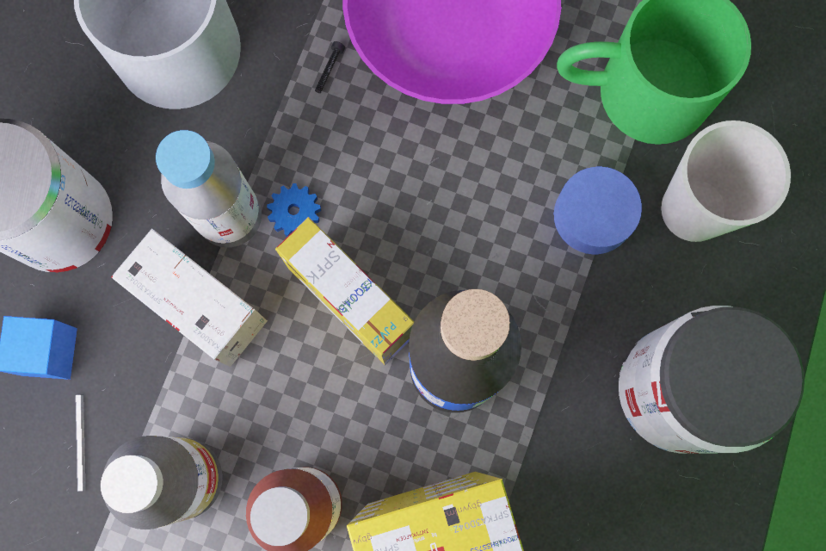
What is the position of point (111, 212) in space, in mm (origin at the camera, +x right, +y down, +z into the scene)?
(-206, -43, 682)

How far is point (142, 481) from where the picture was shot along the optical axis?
20.98 inches

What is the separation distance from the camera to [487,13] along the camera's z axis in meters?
0.708

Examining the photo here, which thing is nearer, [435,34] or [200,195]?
[200,195]

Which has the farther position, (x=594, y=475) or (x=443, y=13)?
(x=443, y=13)

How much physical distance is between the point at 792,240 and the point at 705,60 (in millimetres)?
137

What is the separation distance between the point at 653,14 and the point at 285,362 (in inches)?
13.22

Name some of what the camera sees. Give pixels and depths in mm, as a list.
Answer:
- bolt [336,50]: 700 mm

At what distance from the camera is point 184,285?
0.621m

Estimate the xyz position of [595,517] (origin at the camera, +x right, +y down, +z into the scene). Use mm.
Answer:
(119, 158, 652)

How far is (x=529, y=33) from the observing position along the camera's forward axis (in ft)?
2.269

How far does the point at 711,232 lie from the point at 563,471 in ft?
0.597

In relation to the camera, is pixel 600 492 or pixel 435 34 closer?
pixel 600 492

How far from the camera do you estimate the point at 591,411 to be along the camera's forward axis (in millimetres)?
664

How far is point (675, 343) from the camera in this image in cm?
55.4

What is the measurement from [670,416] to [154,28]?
0.440 meters

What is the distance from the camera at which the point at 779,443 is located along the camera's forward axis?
66.0 cm

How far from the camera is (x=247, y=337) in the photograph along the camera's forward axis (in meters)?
0.654
